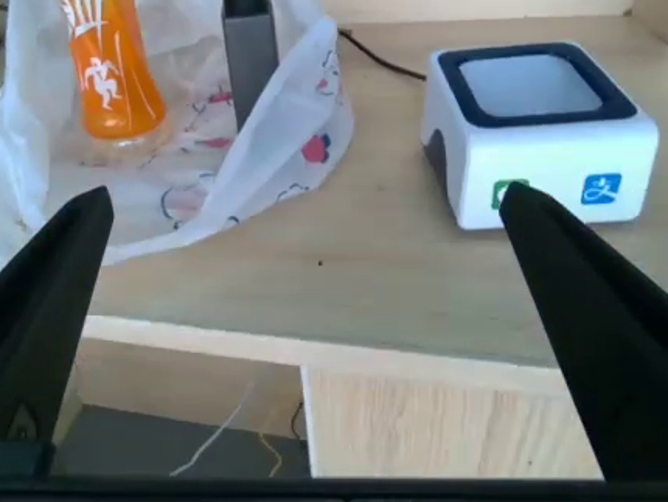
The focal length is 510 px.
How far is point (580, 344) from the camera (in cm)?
9.3
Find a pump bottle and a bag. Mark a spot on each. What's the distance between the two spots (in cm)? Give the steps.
Pump bottle: at (249, 20), depth: about 34.6 cm
Bag: at (229, 176), depth: about 30.8 cm
Gap across the image: about 11.1 cm
Depth gap = 34.6 - 30.8 = 3.8 cm
Distance = sqrt(gap across the image^2 + depth gap^2) = sqrt(11.1^2 + 3.8^2) = 11.7 cm
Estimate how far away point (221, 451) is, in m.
1.219
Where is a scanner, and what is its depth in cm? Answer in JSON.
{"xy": [541, 128], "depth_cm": 27.8}
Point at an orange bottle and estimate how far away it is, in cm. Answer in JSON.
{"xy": [97, 44], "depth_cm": 36.8}
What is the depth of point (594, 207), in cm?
29.2
